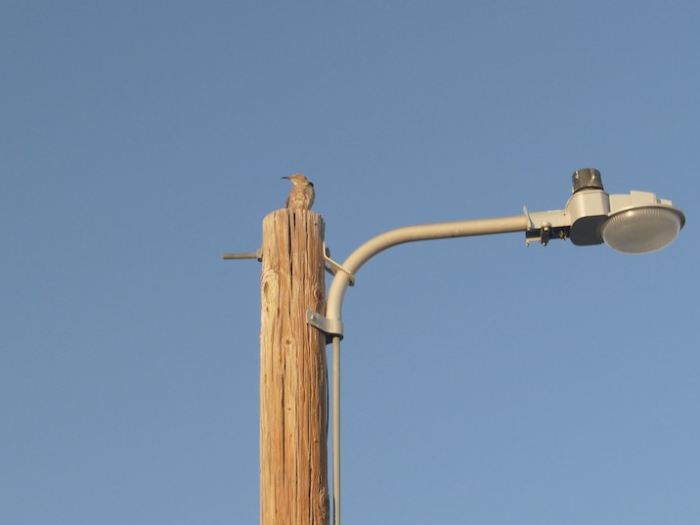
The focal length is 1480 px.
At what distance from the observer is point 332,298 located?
21.5 feet

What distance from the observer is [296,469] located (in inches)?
240

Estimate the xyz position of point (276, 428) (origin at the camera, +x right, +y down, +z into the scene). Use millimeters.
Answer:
(-308, 692, 6187)

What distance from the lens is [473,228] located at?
680cm

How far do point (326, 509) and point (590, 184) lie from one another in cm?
200

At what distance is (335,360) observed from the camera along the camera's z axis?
6407mm

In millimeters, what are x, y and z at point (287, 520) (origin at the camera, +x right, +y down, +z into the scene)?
(-250, 1038, 5994)

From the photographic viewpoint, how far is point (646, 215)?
22.3ft

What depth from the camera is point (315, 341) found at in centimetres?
637

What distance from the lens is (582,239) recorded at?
22.8 ft

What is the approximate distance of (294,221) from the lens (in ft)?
21.8

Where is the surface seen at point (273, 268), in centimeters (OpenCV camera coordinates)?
(-34, 3, 651)

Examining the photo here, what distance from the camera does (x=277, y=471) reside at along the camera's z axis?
6.11 meters
